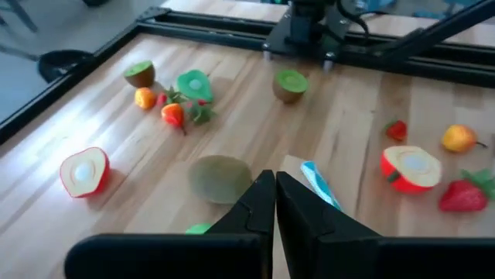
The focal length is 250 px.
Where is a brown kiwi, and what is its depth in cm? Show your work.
Pixel: (220, 178)
Endpoints: (217, 203), (222, 155)
Size in pixels = sqrt((222 - 217)^2 + (203 - 155)^2) = 48 px
Actual size ≈ 5.1 cm
Depth = focal length * actual size / size in pixels = 250 * 5.1 / 48 = 26.6 cm
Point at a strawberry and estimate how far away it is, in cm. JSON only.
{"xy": [464, 193], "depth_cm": 23.7}
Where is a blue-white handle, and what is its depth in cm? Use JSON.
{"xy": [317, 182], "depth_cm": 27.6}
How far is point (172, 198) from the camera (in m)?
0.294
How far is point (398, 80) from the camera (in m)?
0.376
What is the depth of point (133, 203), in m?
0.294
